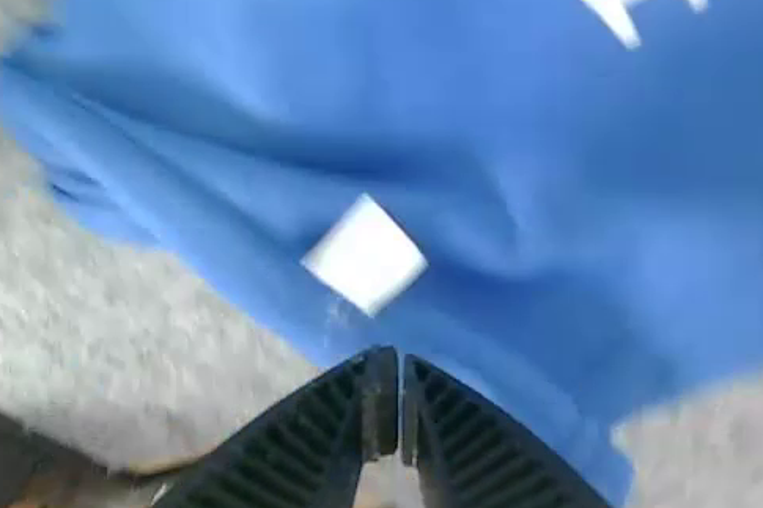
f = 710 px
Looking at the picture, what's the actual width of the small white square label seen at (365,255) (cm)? 2.5 cm
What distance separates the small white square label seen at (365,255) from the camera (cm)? 18.4 cm
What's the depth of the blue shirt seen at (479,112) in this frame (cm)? 16.3 cm
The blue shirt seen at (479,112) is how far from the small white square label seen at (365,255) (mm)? 48 mm
